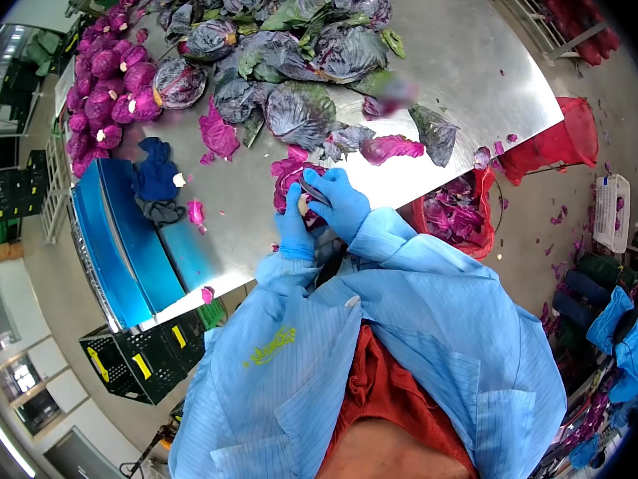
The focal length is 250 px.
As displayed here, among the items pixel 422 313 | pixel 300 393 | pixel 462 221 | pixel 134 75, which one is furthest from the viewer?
pixel 462 221

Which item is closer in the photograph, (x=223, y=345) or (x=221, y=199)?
(x=223, y=345)

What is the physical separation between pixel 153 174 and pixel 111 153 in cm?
31.3

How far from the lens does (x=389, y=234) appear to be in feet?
1.244

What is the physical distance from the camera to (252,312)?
29.3 cm

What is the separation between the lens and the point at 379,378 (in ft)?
0.563

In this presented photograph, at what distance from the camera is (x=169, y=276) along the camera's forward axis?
0.601m

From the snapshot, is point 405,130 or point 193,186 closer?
point 405,130

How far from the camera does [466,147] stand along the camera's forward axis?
18.70 inches

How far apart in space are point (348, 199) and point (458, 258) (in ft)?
0.714

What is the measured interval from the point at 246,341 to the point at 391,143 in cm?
47.0

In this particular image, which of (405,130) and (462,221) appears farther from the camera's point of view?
(462,221)

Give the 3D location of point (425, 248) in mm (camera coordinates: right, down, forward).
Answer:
(175, 14, 376)

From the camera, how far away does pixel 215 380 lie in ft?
0.652

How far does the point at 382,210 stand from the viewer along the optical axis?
41.4cm

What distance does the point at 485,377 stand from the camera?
149mm

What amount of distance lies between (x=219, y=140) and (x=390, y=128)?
1.345 feet

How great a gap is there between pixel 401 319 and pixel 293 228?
0.790ft

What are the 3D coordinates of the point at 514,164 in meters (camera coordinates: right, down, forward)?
(0.970, -0.365, 0.876)

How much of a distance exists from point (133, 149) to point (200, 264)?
47.1cm

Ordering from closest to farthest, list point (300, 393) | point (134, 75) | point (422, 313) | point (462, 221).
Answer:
point (300, 393)
point (422, 313)
point (134, 75)
point (462, 221)

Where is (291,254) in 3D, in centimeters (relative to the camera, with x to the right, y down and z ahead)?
(-4.4, 2.4, 39.3)

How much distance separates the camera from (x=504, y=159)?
94.2 cm
